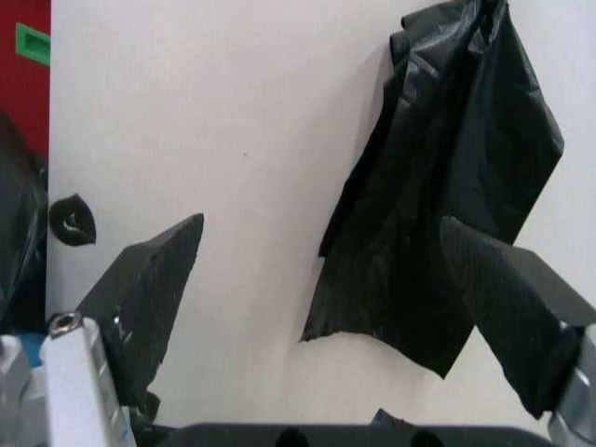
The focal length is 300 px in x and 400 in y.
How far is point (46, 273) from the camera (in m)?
0.471
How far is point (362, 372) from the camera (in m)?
0.608
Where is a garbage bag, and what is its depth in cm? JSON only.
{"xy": [464, 144], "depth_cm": 43.2}
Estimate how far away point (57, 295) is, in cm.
48.4
